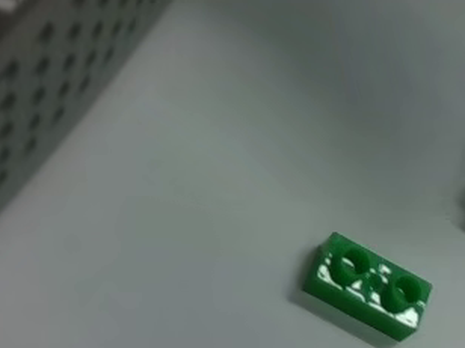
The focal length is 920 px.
[request] So how long's the green block at 351,279? [centimetres] Digits only.
[reply] 3.2
[request] What's the minimum gripper opening that fits around the green block at 351,279? [centimetres] Digits only.
[reply] 1.8
[request] Give me the depth of the green block at 351,279. [centimetres] Digits only.
[reply] 23.9
